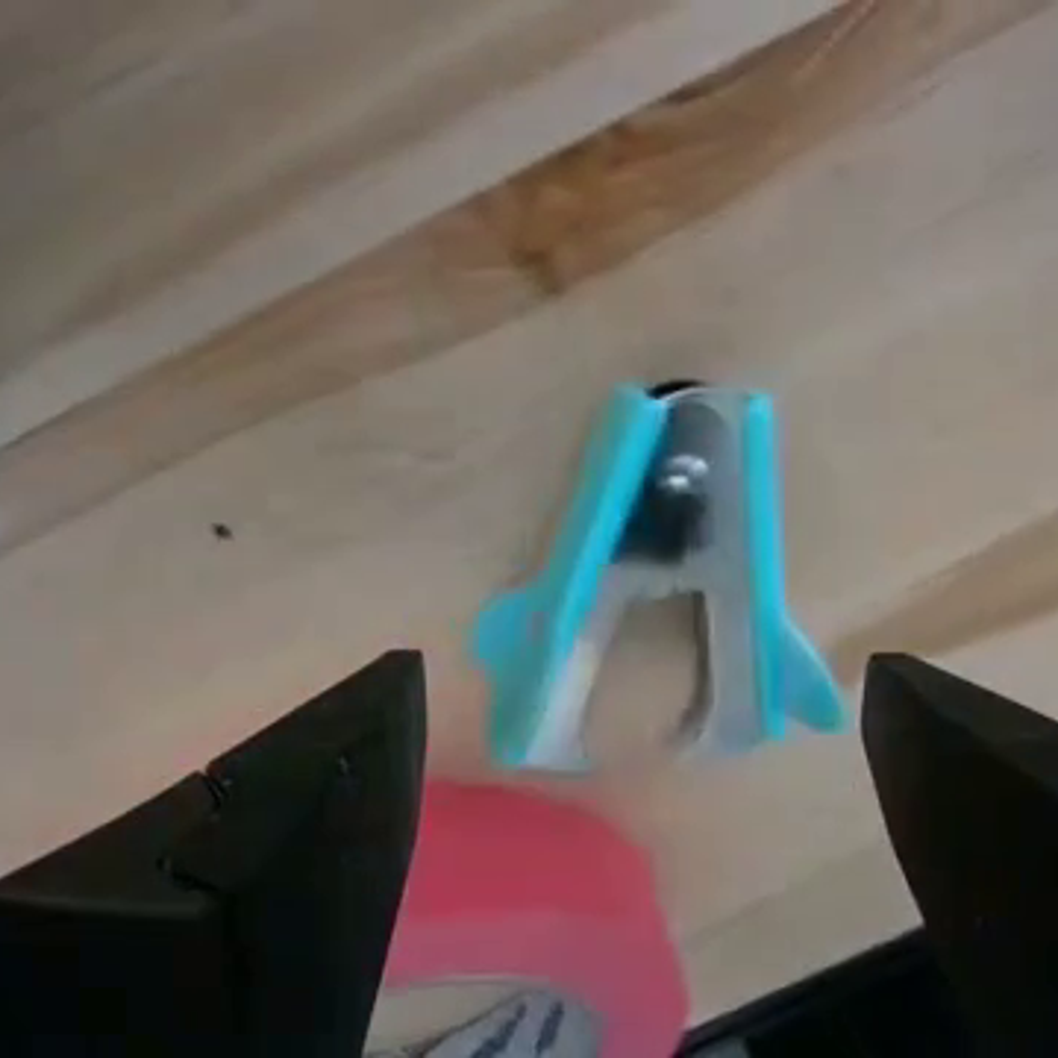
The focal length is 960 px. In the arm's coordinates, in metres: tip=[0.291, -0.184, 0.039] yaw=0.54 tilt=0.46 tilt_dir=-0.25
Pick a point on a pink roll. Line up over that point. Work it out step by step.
Pink roll: at (533, 906)
Spot straight below the gripper: (531, 501)
Offset right in the picture ≈ -0.010 m
Offset up in the picture ≈ -0.063 m
Picture right, in the arm's axes = (cos(yaw), sin(yaw)) = (cos(0.54), sin(0.54)) = (0.858, 0.514)
Picture up, in the arm's axes = (-sin(yaw), cos(yaw)) = (-0.514, 0.858)
Move = offset right * picture right + offset up * picture up = -0.010 * (0.858, 0.514) + (-0.063) * (-0.514, 0.858) = (0.024, -0.059) m
New position = tip + move = (0.291, -0.184) + (0.024, -0.059) = (0.315, -0.243) m
Length of the move = sqrt(0.024^2 + (-0.059)^2) = 0.064 m
Already lined up (within 0.02 m)? 0.064 >= 0.02, so no
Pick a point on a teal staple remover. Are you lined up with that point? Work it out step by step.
Teal staple remover: at (671, 524)
Spot straight below the gripper: (531, 501)
Offset right in the picture ≈ 0.017 m
Offset up in the picture ≈ 0.000 m
Picture right, in the arm's axes = (cos(yaw), sin(yaw)) = (cos(0.54), sin(0.54)) = (0.858, 0.514)
Picture up, in the arm's axes = (-sin(yaw), cos(yaw)) = (-0.514, 0.858)
Move = offset right * picture right + offset up * picture up = 0.017 * (0.858, 0.514) + 0.000 * (-0.514, 0.858) = (0.015, 0.009) m
New position = tip + move = (0.291, -0.184) + (0.015, 0.009) = (0.306, -0.175) m
Length of the move = sqrt(0.015^2 + 0.009^2) = 0.017 m
Lined up (within 0.02 m)? 0.017 < 0.02, so yes
